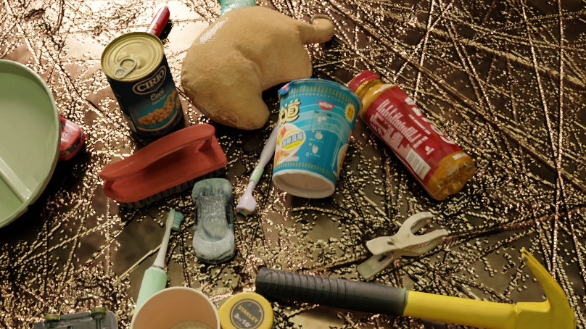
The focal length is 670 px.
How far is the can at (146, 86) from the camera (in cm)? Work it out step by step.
Edge pixels: (123, 34), (158, 138)
Real size: about 13.3 cm
Size in pixels = sqrt((158 - 123)^2 + (138 - 34)^2) = 110 px
Distance from the camera = focal length * real size / size in pixels = 670 * 13.3 / 110 = 81.0 cm
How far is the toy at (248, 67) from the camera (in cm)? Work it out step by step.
Edge pixels: (323, 15), (219, 123)
Real size: about 18.9 cm
Size in pixels = sqrt((323 - 219)^2 + (123 - 15)^2) = 150 px
Distance from the camera = focal length * real size / size in pixels = 670 * 18.9 / 150 = 84.4 cm
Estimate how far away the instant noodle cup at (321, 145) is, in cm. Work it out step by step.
Edge pixels: (314, 78), (314, 198)
Real size: about 13.6 cm
Size in pixels = 198 - 78 = 120 px
Distance from the camera = focal length * real size / size in pixels = 670 * 13.6 / 120 = 75.9 cm
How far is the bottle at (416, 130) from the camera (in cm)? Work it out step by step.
Edge pixels: (352, 78), (462, 188)
Real size: about 17.7 cm
Size in pixels = sqrt((462 - 352)^2 + (188 - 78)^2) = 156 px
Distance from the camera = focal length * real size / size in pixels = 670 * 17.7 / 156 = 76.0 cm
